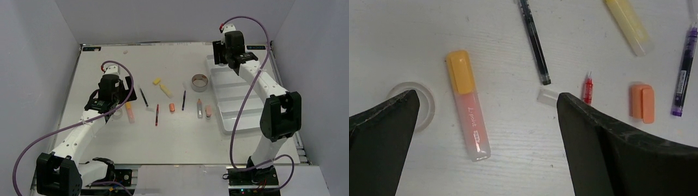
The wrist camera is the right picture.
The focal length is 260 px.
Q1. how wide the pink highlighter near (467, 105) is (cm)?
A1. 2.5 cm

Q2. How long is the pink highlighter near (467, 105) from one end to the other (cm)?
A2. 12.0 cm

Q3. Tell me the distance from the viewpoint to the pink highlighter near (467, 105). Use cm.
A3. 26.7 cm

